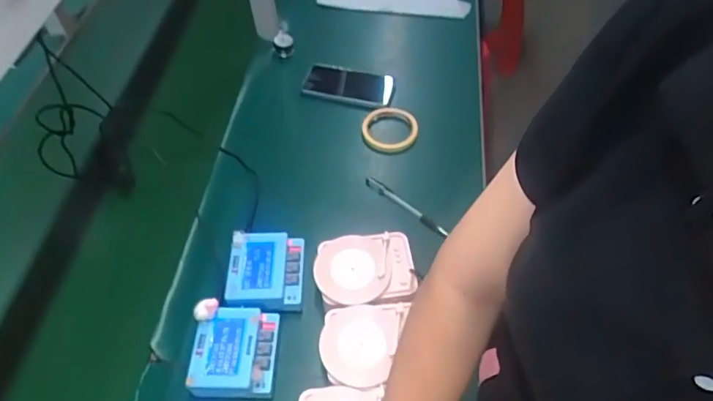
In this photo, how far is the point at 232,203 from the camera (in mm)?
875

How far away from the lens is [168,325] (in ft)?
2.31

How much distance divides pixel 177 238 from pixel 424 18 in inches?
27.60

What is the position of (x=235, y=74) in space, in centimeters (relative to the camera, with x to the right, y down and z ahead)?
(-32.6, -34.0, 140.7)

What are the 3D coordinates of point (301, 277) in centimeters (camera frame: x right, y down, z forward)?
(-7.5, 10.6, 71.6)

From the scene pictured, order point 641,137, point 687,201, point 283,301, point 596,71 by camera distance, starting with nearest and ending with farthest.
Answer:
point 687,201, point 641,137, point 596,71, point 283,301

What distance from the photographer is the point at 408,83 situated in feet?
3.45

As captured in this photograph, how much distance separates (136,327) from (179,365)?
20.09 inches

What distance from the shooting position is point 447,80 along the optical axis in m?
1.08

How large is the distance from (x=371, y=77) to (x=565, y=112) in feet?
2.48

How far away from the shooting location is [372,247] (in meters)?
0.72

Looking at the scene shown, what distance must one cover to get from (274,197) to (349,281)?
0.33 meters

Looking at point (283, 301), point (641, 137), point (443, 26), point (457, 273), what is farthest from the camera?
point (443, 26)

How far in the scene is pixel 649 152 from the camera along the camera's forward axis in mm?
250

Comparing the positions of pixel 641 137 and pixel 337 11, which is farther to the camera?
pixel 337 11

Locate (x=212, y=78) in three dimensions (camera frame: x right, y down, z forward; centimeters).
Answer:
(-38.2, -32.4, 138.9)

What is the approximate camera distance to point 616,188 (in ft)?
0.88

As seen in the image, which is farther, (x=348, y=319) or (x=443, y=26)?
(x=443, y=26)

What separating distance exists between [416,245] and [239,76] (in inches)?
26.95

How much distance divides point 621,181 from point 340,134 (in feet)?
2.48

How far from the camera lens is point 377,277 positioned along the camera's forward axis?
2.264 ft

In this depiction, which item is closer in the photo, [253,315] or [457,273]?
[457,273]

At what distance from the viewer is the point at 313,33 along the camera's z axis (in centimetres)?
107.9
